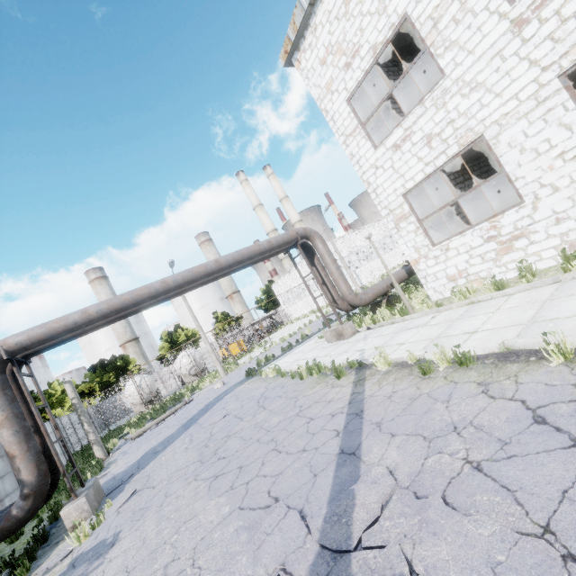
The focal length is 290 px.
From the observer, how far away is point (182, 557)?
3984 millimetres

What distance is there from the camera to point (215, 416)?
11.4 metres

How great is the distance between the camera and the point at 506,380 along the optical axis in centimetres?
398

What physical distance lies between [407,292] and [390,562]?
12.1 m

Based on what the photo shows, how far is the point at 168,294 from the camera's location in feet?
35.6

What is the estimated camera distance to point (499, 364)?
4.43 metres

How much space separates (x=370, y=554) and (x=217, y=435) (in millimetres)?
7190

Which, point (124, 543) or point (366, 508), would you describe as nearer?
point (366, 508)

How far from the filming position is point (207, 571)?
3467 mm

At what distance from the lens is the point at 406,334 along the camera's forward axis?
8.52 m

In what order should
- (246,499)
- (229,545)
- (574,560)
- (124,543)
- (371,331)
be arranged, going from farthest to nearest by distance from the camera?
(371,331)
(124,543)
(246,499)
(229,545)
(574,560)

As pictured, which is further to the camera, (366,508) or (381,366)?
(381,366)

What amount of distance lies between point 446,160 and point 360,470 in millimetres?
8641

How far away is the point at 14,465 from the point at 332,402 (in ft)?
26.6

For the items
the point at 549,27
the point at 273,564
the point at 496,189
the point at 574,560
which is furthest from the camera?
the point at 496,189

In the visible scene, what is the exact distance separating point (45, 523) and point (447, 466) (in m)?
12.1

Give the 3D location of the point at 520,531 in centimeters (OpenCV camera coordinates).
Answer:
(175, 183, 216)

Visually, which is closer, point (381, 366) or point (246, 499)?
point (246, 499)

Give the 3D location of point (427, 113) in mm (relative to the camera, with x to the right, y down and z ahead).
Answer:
(4100, -5102, 8438)

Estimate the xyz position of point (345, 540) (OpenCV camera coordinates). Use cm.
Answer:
(56, 249, 284)

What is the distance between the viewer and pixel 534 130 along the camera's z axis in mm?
6797

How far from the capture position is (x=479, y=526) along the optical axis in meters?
2.29

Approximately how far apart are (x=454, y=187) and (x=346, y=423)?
12.5m
